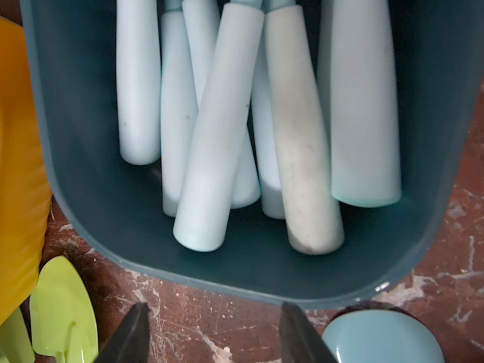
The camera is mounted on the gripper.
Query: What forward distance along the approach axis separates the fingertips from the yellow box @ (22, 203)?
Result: 9.5 centimetres.
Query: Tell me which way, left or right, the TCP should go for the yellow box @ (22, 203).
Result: Left.
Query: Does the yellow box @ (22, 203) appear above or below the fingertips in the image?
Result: Above.
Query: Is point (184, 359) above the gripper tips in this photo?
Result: No.
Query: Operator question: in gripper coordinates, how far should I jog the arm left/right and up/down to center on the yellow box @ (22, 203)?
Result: Left: 12.6 centimetres; down: 3.2 centimetres.
